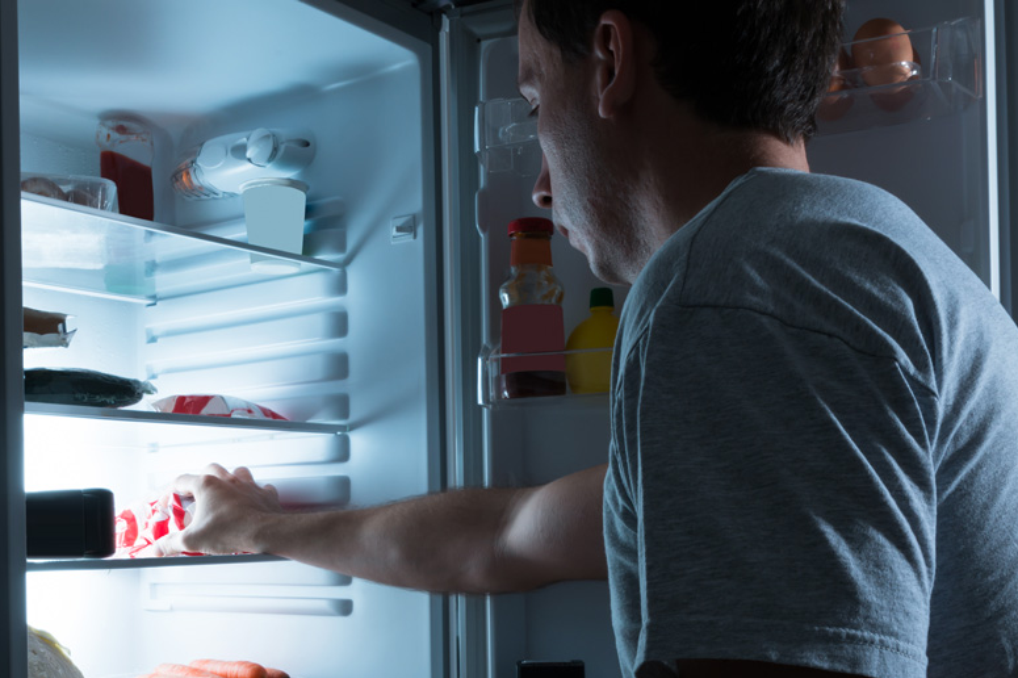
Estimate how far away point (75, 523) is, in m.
1.34
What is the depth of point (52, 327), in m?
1.53
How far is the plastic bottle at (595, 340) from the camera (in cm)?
147.2
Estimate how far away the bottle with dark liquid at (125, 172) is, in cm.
171.9
